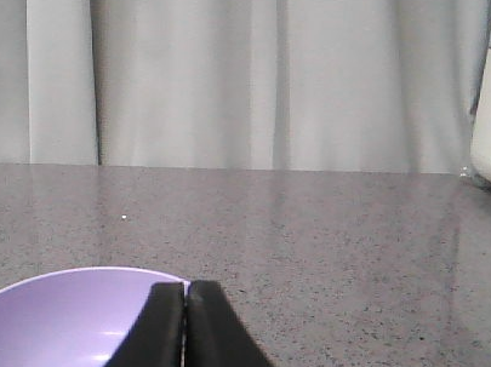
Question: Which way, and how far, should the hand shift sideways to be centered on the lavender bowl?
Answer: left: 8.2 cm

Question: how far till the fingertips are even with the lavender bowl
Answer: about 17.4 cm

